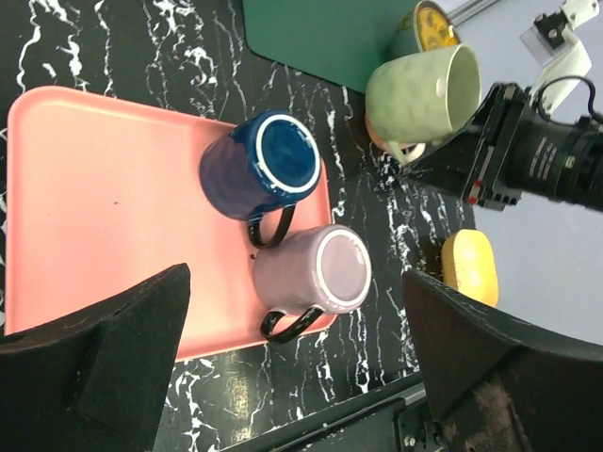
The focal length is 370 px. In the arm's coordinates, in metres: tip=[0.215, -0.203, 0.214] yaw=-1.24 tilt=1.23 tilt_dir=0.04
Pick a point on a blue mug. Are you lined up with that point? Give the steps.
Blue mug: at (258, 169)
Going straight down, the gripper lands at: (139, 299)
Gap right in the image ~ 0.054 m
Gap up in the image ~ 0.101 m
Image right, in the arm's axes = (cos(yaw), sin(yaw)) = (cos(-1.24), sin(-1.24)) = (0.325, -0.946)
Image up, in the arm's axes = (-sin(yaw), cos(yaw)) = (0.946, 0.325)
Move = gap right * image right + gap up * image up = 0.054 * (0.325, -0.946) + 0.101 * (0.946, 0.325) = (0.113, -0.018) m
New position = tip + move = (0.215, -0.203) + (0.113, -0.018) = (0.328, -0.221) m
Distance to move = sqrt(0.113**2 + (-0.018)**2) = 0.114 m
Lined up (within 0.02 m)? 0.114 >= 0.02, so no
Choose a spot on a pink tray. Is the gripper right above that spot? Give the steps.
Pink tray: at (109, 207)
Going straight down, the gripper lands at: (139, 299)
Gap right in the image ~ -0.033 m
Gap up in the image ~ 0.071 m
Image right, in the arm's axes = (cos(yaw), sin(yaw)) = (cos(-1.24), sin(-1.24)) = (0.325, -0.946)
Image up, in the arm's axes = (-sin(yaw), cos(yaw)) = (0.946, 0.325)
Move = gap right * image right + gap up * image up = -0.033 * (0.325, -0.946) + 0.071 * (0.946, 0.325) = (0.056, 0.054) m
New position = tip + move = (0.215, -0.203) + (0.056, 0.054) = (0.271, -0.149) m
Distance to move = sqrt(0.056**2 + 0.054**2) = 0.078 m
Lined up (within 0.02 m)? 0.078 >= 0.02, so no
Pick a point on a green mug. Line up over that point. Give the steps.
Green mug: at (424, 94)
Going straight down, the gripper lands at: (139, 299)
Gap right in the image ~ 0.170 m
Gap up in the image ~ 0.182 m
Image right, in the arm's axes = (cos(yaw), sin(yaw)) = (cos(-1.24), sin(-1.24)) = (0.325, -0.946)
Image up, in the arm's axes = (-sin(yaw), cos(yaw)) = (0.946, 0.325)
Move = gap right * image right + gap up * image up = 0.170 * (0.325, -0.946) + 0.182 * (0.946, 0.325) = (0.227, -0.102) m
New position = tip + move = (0.215, -0.203) + (0.227, -0.102) = (0.442, -0.305) m
Distance to move = sqrt(0.227**2 + (-0.102)**2) = 0.249 m
Already lined up (within 0.02 m)? 0.249 >= 0.02, so no
